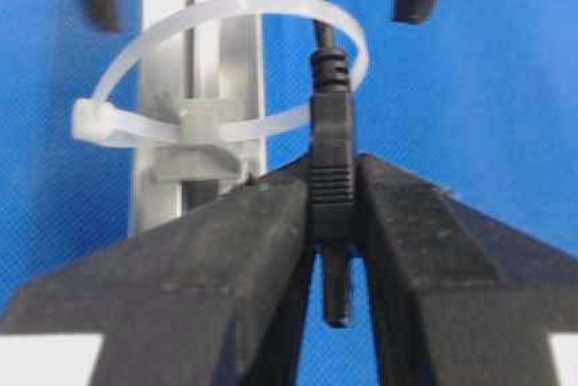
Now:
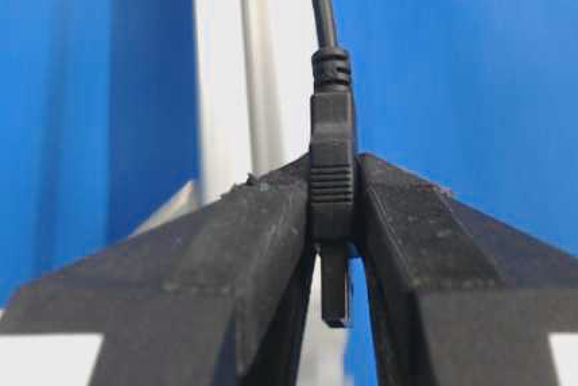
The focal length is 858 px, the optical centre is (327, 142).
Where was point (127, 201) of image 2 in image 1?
out of view
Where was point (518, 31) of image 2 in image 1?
hidden
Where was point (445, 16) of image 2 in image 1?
hidden
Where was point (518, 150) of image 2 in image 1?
out of view
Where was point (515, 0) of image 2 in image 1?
hidden
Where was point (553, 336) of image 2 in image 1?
on the gripper
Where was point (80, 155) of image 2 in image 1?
out of view
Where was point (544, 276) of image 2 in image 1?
on the gripper
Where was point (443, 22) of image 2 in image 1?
hidden
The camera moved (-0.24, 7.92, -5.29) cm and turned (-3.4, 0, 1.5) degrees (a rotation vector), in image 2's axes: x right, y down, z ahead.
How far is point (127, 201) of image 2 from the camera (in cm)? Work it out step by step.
Same point in image 1: out of view, so can't triangulate
Depth ≈ 21.9 cm
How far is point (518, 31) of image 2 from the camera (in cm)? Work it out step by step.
Same point in image 1: hidden, so can't triangulate
Depth ≈ 26.7 cm
